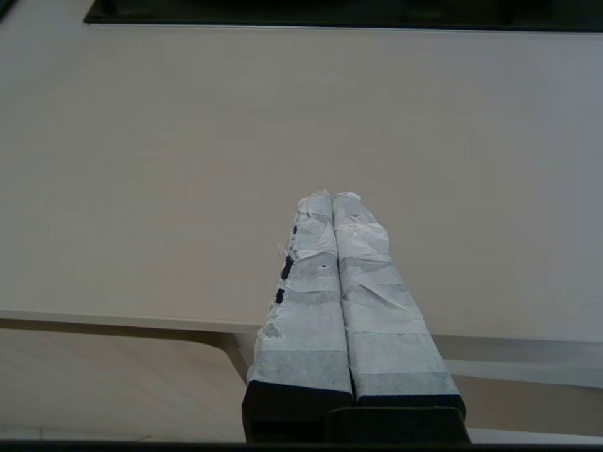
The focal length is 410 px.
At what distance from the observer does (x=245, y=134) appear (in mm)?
310

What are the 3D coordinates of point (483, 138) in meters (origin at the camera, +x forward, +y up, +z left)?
(0.304, 0.065, -0.135)

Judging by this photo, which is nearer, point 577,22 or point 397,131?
point 397,131

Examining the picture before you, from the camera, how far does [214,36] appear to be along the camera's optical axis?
1.245ft

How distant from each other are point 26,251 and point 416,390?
0.876 feet

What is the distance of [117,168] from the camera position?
29.2 cm

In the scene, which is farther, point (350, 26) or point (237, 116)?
point (350, 26)

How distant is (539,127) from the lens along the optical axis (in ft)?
1.014

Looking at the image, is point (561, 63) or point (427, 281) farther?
point (561, 63)

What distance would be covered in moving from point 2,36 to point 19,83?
82mm

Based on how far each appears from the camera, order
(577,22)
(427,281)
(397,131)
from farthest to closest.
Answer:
(577,22)
(397,131)
(427,281)

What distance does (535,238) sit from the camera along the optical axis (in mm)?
256

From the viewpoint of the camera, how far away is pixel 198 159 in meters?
0.296

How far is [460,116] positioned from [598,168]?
101 millimetres

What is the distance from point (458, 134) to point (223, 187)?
17.8 centimetres

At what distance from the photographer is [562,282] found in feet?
0.783

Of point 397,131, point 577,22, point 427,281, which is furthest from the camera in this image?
point 577,22

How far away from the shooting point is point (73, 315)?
0.754 ft

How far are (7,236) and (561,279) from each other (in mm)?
346

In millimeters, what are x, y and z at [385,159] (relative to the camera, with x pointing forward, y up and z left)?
(293, 47, -60)

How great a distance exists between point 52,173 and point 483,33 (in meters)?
0.382

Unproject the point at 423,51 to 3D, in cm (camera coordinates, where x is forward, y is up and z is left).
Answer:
(36.2, 15.4, -10.8)

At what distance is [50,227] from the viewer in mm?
264
